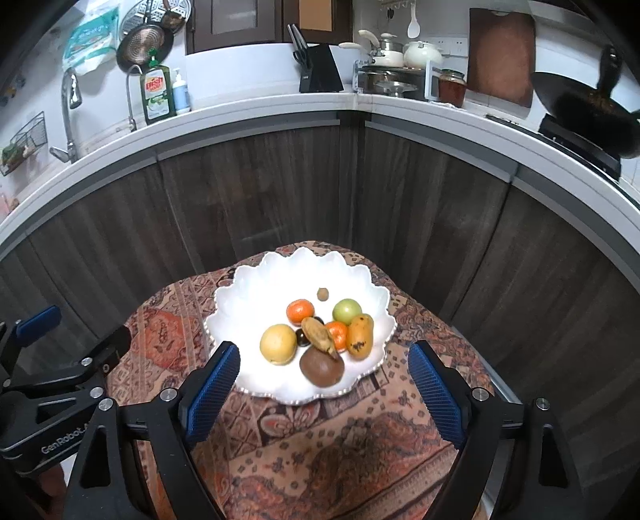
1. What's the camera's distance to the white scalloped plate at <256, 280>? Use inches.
17.2 inches
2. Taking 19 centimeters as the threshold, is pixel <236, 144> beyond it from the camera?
yes
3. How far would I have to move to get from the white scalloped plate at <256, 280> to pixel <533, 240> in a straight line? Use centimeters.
45.6 centimeters
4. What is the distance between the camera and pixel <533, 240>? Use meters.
0.248 meters
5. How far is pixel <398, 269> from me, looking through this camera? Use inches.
22.2 inches
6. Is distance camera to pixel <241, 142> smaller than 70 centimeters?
yes
